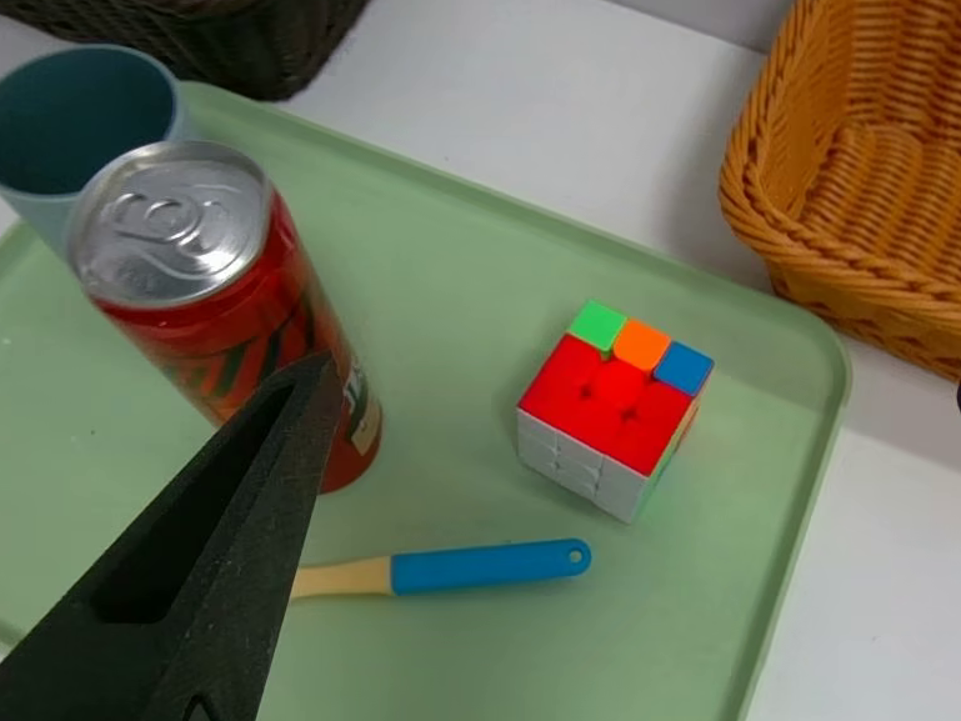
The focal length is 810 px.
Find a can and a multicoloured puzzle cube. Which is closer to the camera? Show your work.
Can: pixel (185, 251), depth ~ 21.0 cm
Multicoloured puzzle cube: pixel (606, 407), depth ~ 29.8 cm
Comparison: 21.0 < 29.8
Closer to the camera: can
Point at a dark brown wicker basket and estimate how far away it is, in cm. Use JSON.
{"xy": [240, 20], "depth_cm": 34.8}
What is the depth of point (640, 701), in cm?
30.7
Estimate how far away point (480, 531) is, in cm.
33.3
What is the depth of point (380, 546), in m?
0.329
